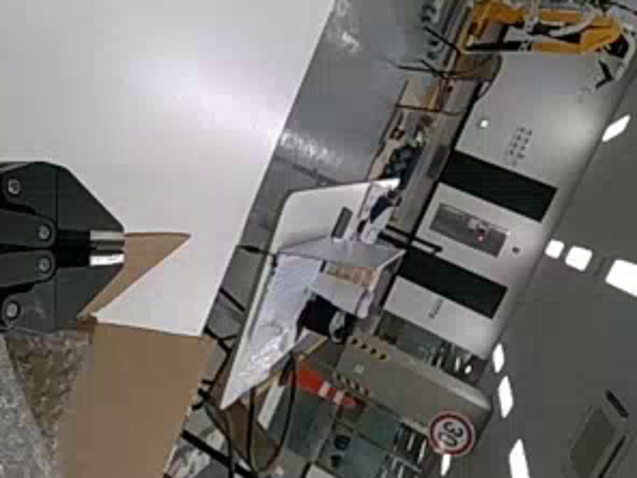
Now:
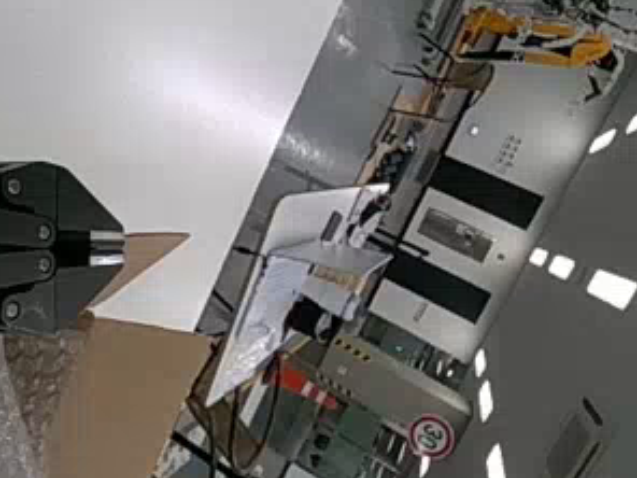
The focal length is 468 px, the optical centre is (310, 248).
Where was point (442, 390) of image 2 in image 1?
[460, 387]
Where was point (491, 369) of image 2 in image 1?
[510, 364]
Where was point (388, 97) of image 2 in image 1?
[395, 93]
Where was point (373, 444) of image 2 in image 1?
[393, 443]
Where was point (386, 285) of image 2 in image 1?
[400, 283]
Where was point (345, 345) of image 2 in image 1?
[361, 344]
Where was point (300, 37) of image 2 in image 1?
[299, 23]
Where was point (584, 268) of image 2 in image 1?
[602, 258]
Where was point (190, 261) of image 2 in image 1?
[192, 262]
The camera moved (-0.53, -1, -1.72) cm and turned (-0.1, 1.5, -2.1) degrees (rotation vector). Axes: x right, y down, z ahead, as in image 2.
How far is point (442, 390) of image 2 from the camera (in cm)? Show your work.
In image 1: (460, 387)
Lens distortion: small
Without the rotation = (460, 387) rotated by (0.1, -1.5, 2.1) degrees = (441, 390)
Shift in x = 441 - 442 = -1 px, too small to triangulate
Depth ≈ 805.6 cm
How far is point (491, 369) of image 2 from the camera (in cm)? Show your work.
In image 1: (510, 364)
Lens distortion: small
Without the rotation = (510, 364) rotated by (0.1, -1.5, 2.1) degrees = (491, 369)
Shift in x = 491 - 491 = 0 px, too small to triangulate
Depth ≈ 802.2 cm
